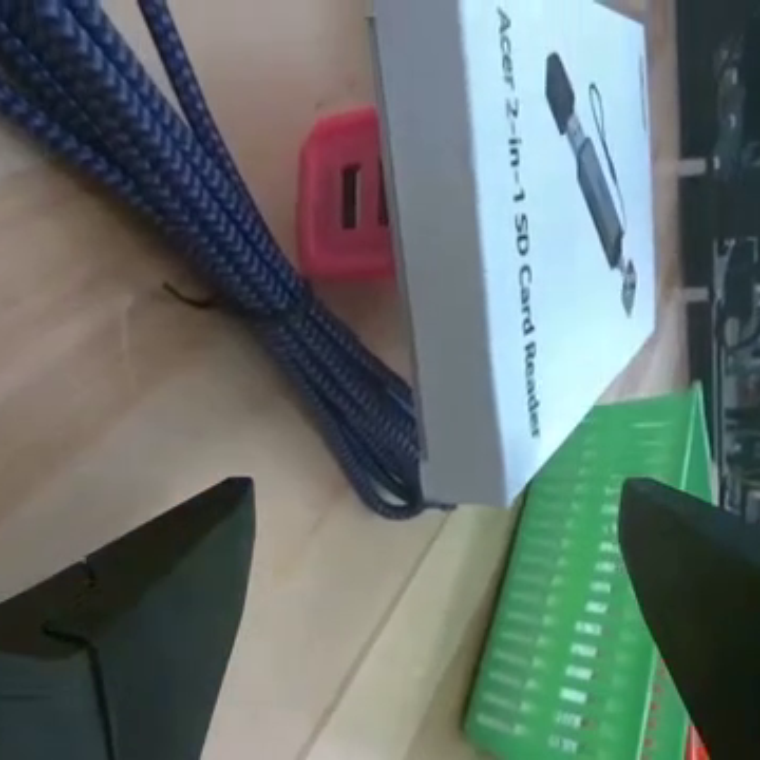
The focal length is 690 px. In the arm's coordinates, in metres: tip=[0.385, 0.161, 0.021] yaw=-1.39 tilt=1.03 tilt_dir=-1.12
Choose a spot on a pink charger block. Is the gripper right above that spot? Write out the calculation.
Pink charger block: at (343, 199)
Where the gripper would land: (442, 501)
Error right in the picture ≈ 0.015 m, ignoring height (the point only appears left of the landing spot because of the viewpoint)
Error up in the picture ≈ 0.051 m
Picture right, in the arm's axes = (cos(yaw), sin(yaw)) = (cos(-1.39), sin(-1.39)) = (0.180, -0.984)
Picture up, in the arm's axes = (-sin(yaw), cos(yaw)) = (0.984, 0.180)
Move = error right × picture right + error up × picture up = 0.015 × (0.180, -0.984) + 0.051 × (0.984, 0.180) = (0.053, -0.006) m
New position = tip + move = (0.385, 0.161) + (0.053, -0.006) = (0.438, 0.155) m
Length of the move = √(0.053² + (-0.006)²) = 0.053 m
Lined up (within 0.02 m)? 0.053 ≥ 0.02, so no
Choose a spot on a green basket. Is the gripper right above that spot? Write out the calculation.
Green basket: at (573, 693)
Where the gripper would land: (442, 501)
Error right in the picture ≈ 0.100 m
Error up in the picture ≈ -0.087 m
Picture right, in the arm's axes = (cos(yaw), sin(yaw)) = (cos(-1.39), sin(-1.39)) = (0.180, -0.984)
Picture up, in the arm's axes = (-sin(yaw), cos(yaw)) = (0.984, 0.180)
Move = error right × picture right + error up × picture up = 0.100 × (0.180, -0.984) + (-0.087) × (0.984, 0.180) = (-0.068, -0.114) m
New position = tip + move = (0.385, 0.161) + (-0.068, -0.114) = (0.317, 0.047) m
Length of the move = √((-0.068)² + (-0.114)²) = 0.133 m
Lined up (within 0.02 m)? 0.133 ≥ 0.02, so no
